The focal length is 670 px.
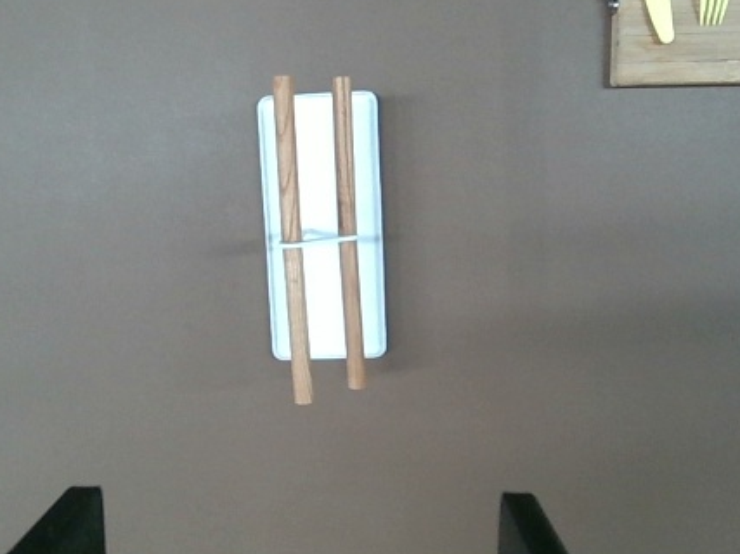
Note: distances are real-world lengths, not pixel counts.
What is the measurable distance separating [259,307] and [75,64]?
0.893ft

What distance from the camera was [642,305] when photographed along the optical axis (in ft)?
2.05

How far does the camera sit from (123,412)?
637mm

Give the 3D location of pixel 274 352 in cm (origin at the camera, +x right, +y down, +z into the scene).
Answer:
(-8.8, 6.9, 61.3)

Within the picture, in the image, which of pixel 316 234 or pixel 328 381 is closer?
pixel 316 234

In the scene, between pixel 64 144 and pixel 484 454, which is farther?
pixel 484 454

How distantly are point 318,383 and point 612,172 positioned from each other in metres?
0.33

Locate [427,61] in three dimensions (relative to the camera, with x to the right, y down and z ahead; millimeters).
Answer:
(50, -189, 589)

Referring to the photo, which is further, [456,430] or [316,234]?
[456,430]

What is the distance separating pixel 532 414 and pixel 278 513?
0.866ft

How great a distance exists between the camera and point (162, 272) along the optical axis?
2.020 feet

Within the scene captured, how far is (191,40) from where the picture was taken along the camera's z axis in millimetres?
584

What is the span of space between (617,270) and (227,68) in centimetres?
39.5

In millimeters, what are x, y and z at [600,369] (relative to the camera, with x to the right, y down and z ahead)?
(214, 86, 633)

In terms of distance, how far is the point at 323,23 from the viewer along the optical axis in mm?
583

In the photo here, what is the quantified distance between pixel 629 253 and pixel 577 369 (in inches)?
4.59

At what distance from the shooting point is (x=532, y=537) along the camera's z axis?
0.13 metres

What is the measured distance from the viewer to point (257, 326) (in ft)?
2.05

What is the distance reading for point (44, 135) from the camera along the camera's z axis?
596 mm

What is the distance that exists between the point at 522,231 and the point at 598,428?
20.3 cm

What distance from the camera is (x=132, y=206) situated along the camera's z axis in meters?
0.61
